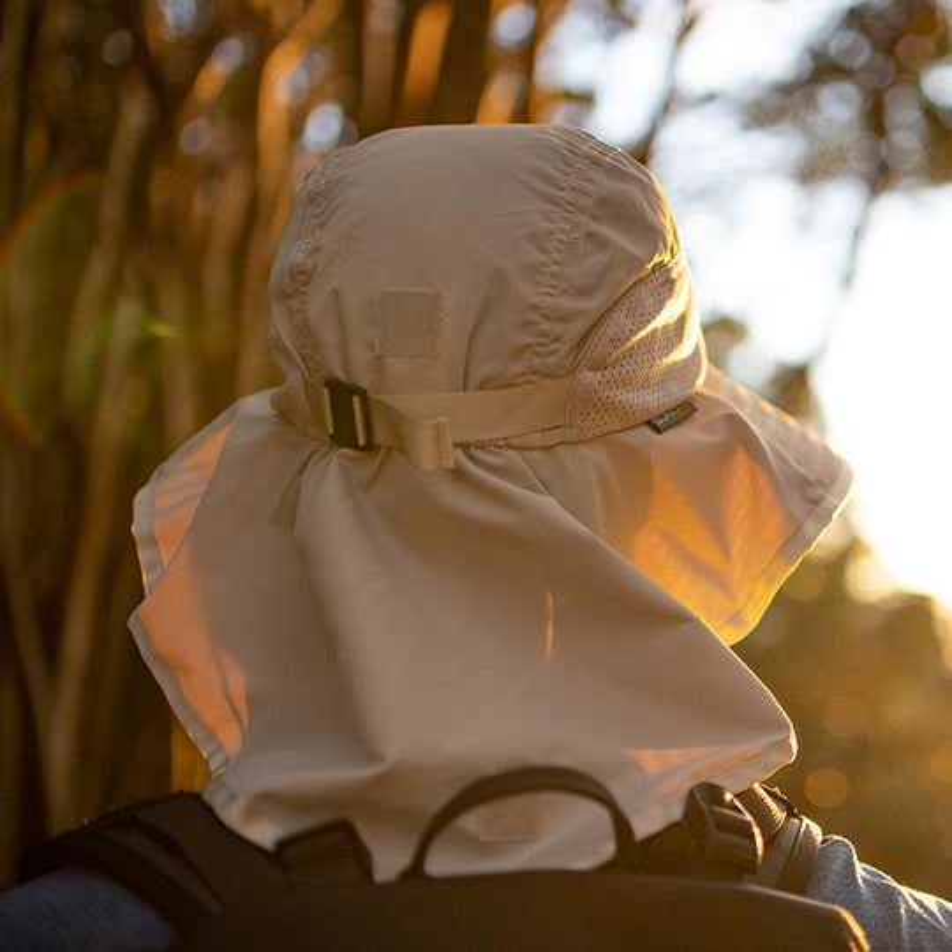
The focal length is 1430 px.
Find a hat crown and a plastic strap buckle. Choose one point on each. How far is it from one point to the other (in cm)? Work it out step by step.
Hat crown: pixel (487, 274), depth ≈ 63.9 cm
Plastic strap buckle: pixel (723, 831), depth ≈ 58.0 cm
Offset in the image plane ≈ 25.4 cm
Depth offset = 63.9 - 58.0 = 5.9 cm
Total distance = √(offset in the image plane² + depth offset²) = √(25.4² + 5.9²) = 26.1 cm
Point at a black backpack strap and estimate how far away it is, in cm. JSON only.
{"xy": [196, 857], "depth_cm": 58.5}
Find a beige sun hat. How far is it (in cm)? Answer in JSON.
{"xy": [475, 512], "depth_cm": 64.2}
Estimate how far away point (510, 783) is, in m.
0.567
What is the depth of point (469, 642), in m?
0.625
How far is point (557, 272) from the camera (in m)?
0.650
